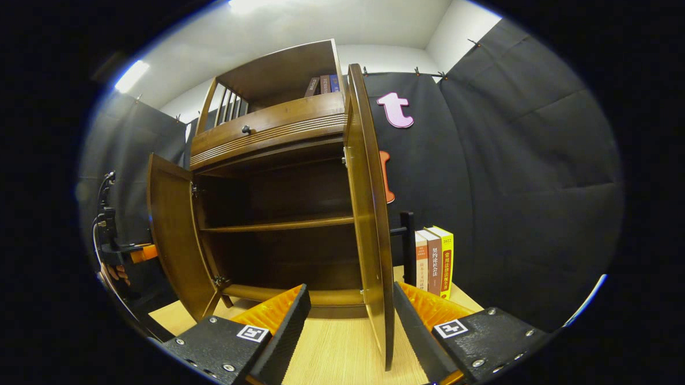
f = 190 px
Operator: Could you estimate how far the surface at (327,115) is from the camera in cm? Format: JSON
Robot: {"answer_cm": 46.9}
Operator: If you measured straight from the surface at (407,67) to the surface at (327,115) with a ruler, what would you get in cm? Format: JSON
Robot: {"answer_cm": 117.4}
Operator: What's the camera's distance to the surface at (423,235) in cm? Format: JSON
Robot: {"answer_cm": 53.6}
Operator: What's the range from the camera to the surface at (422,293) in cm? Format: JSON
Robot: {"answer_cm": 10.8}
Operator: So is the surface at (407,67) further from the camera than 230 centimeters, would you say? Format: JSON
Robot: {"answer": false}
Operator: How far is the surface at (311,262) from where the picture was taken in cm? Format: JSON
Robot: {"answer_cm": 83.6}
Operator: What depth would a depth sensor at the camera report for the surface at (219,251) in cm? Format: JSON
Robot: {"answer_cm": 59.9}
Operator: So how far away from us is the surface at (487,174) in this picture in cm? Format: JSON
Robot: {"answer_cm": 77.8}
